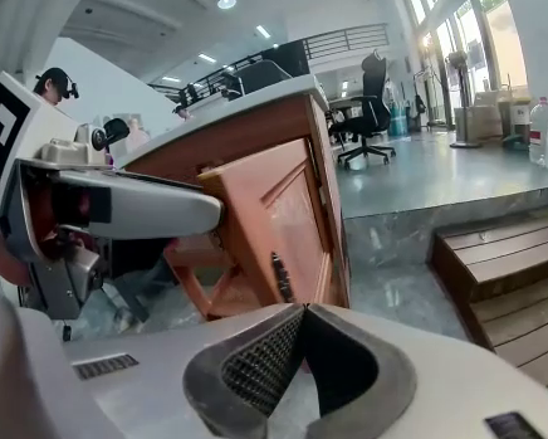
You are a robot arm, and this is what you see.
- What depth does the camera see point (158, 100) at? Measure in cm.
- 415.3 cm
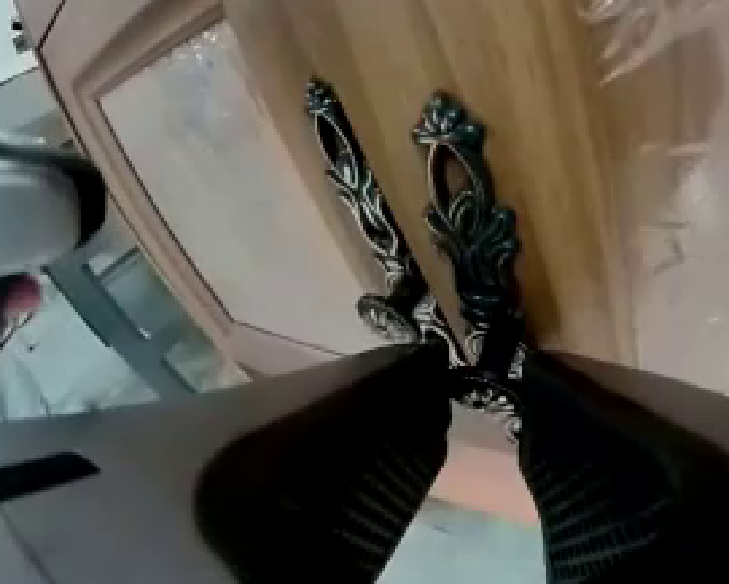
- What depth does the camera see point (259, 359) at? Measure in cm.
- 34.1 cm
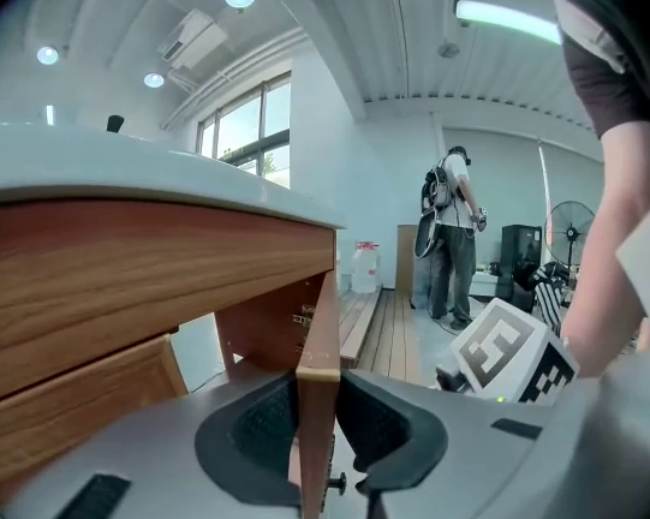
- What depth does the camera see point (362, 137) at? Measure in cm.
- 255.0 cm
